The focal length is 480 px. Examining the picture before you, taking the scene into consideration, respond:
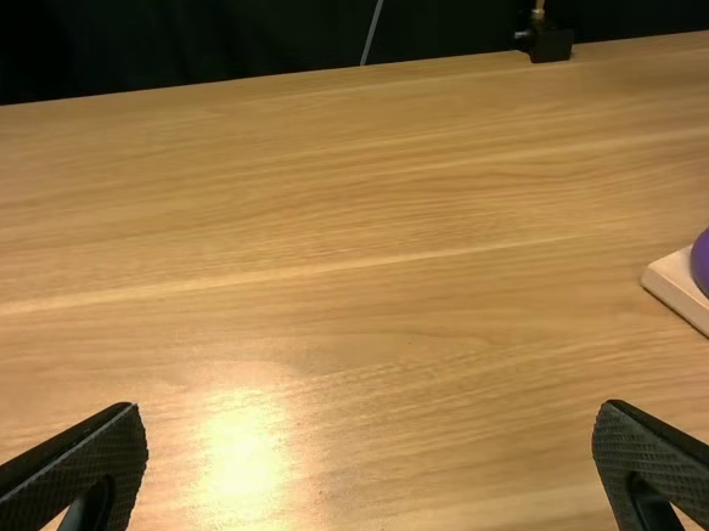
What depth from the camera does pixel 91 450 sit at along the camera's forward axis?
0.069 m

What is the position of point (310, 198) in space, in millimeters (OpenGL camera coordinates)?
(-34, 52, -374)

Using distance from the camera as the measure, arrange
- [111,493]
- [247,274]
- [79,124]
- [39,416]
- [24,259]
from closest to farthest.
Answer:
[111,493] < [39,416] < [247,274] < [24,259] < [79,124]

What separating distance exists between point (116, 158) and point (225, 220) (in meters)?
0.165

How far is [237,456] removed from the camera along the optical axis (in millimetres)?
223

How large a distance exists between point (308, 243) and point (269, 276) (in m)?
0.039

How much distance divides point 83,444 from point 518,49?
638mm

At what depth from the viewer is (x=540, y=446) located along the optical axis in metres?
0.214

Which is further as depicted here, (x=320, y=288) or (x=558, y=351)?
(x=320, y=288)

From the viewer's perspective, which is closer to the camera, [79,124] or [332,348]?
[332,348]

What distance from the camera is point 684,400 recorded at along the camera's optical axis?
0.225 m

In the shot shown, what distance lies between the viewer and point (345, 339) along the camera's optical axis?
269 mm

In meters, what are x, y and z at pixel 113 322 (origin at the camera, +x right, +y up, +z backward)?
(-0.147, -0.035, -0.292)

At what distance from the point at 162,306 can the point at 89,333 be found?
0.143ft

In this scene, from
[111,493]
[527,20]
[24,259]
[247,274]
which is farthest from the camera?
[527,20]

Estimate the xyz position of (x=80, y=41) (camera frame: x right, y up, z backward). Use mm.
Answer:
(-326, 267, -567)

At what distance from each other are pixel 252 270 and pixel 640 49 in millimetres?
547

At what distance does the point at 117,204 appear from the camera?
0.388m

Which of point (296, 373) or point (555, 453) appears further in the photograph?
point (296, 373)

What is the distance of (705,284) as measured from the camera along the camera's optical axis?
0.813 feet

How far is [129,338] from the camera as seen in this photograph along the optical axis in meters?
0.281

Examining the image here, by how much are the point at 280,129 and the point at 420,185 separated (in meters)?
0.167

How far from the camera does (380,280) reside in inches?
11.89
